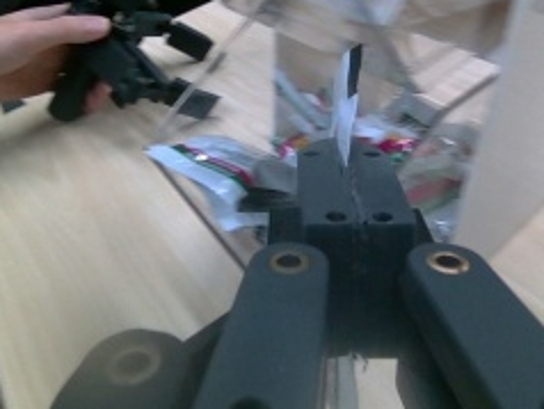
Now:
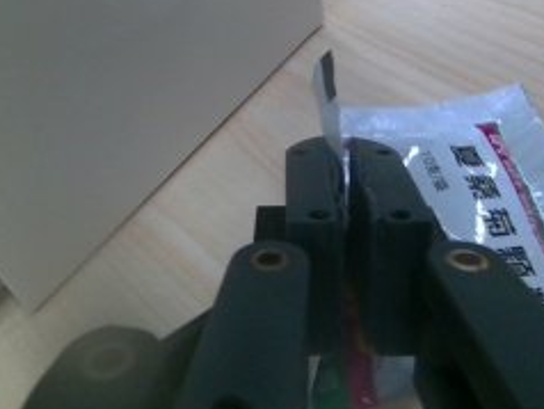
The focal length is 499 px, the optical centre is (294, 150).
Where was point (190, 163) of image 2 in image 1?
[506, 245]
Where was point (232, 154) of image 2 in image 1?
[530, 243]
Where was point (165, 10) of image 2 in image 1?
[532, 167]
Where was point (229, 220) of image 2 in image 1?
[539, 278]
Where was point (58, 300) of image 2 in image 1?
hidden
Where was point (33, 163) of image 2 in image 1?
[476, 230]
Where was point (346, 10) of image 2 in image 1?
out of view
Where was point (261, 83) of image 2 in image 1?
[540, 207]
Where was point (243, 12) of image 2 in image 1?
out of view
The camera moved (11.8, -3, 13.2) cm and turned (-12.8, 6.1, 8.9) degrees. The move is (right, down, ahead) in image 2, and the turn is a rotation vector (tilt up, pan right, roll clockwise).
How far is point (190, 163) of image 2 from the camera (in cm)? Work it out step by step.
Same point in image 1: (506, 245)
Lens distortion: small
With the camera's turn undone = (506, 245) rotated by (12.8, -6.1, -8.9) degrees = (447, 103)
Parallax in x = 447 - 190 = 257 px
Pixels from centre = 447 - 294 = 153 px
Depth = (focal length * move right - pixels from centre * move ahead) / parallax = (499 * 11.8 - 153 * 13.2) / 257 = (5888.2 - 2019.6) / 257 = 3868.6 / 257 = 15.1 cm
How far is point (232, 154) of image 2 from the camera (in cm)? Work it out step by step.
Same point in image 1: (530, 243)
Lens distortion: small
With the camera's turn undone = (530, 243) rotated by (12.8, -6.1, -8.9) degrees = (469, 98)
Parallax in x = 469 - 232 = 237 px
Pixels from centre = 469 - 294 = 175 px
Depth = (focal length * move right - pixels from centre * move ahead) / parallax = (499 * 11.8 - 175 * 13.2) / 237 = (5888.2 - 2310) / 237 = 3578.2 / 237 = 15.1 cm
